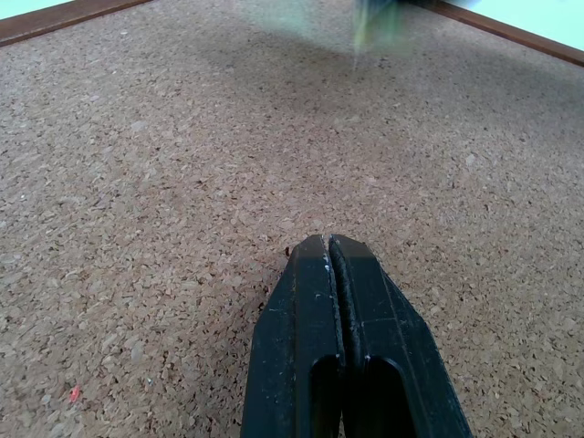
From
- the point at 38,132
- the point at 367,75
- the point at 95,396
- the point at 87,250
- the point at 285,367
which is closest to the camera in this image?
the point at 285,367

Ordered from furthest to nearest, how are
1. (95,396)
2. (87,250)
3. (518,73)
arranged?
(518,73) → (87,250) → (95,396)

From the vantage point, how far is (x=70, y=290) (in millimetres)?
93

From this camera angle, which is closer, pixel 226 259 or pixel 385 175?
pixel 226 259

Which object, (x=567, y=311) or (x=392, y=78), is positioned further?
(x=392, y=78)

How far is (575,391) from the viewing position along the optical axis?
94mm

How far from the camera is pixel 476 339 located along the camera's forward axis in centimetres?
9.9

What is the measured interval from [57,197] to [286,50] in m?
0.129

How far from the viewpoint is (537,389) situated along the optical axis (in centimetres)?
9.3

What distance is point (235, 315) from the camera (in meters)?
0.095

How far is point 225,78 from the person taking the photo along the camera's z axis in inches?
6.34

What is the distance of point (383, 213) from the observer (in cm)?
12.4

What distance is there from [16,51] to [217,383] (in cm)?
16.7

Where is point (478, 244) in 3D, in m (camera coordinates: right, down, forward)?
(0.063, 0.008, 0.121)

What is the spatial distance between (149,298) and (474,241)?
0.104 metres

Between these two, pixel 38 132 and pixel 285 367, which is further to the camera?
pixel 38 132

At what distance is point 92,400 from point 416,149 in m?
0.137

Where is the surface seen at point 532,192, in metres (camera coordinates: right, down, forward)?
(0.096, -0.011, 0.141)

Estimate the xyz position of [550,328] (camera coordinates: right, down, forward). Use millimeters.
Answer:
(77, 32, 105)

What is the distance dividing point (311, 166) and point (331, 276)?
6.3cm

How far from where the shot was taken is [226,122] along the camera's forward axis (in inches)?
5.61

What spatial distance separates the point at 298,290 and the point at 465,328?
0.058 m

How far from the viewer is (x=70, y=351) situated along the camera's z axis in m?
0.085
